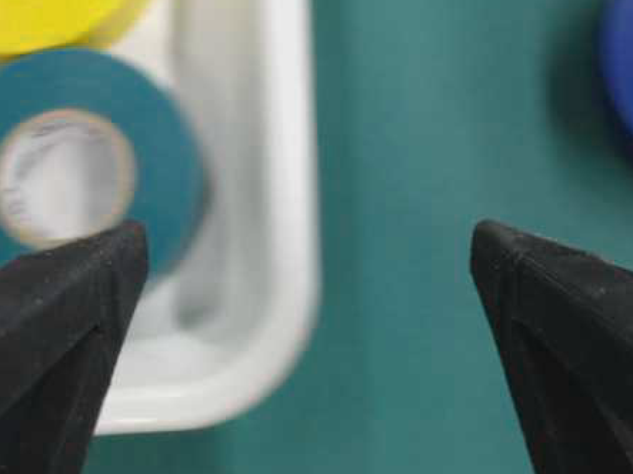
Out of point (576, 296) and point (290, 73), which is closer in?

point (576, 296)

What distance is point (517, 132) from the camera at? Give it in inches.

approximately 9.8 inches

Depth of point (373, 3) from the viewer? Give it in inches.

approximately 10.0 inches

How far off is point (605, 84) from whoever took this picture? Give it in inches.

approximately 9.3 inches

depth of point (463, 213)
Give it in inches.

approximately 9.7 inches

Say the depth of point (160, 357). Give it in inches.

approximately 9.5 inches

I'm wondering how far point (373, 3) is from point (160, 357). Give it in inches.

approximately 4.5 inches

